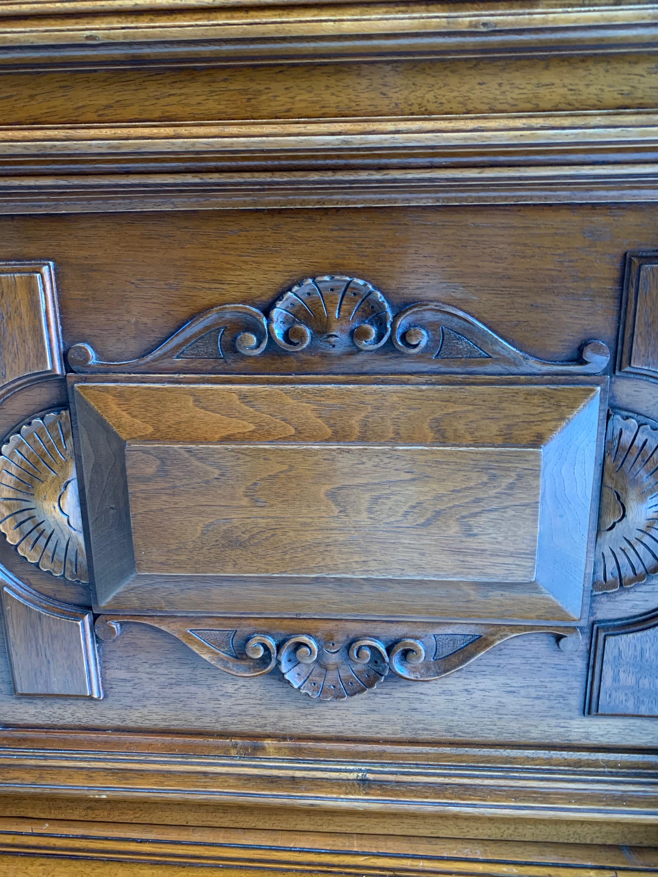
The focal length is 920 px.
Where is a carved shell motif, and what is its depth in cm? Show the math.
Pixel: (331, 316)
Opposite edges: (267, 318), (392, 315)
Size in pixels = √((392 - 267)² + (318 - 315)²) = 125 px
True size ≈ 9.2 cm
Distance = focal length × true size / size in pixels = 920 × 9.2 / 125 = 67.7 cm
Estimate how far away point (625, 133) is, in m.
0.605
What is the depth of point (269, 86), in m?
0.624
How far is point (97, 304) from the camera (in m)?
0.699
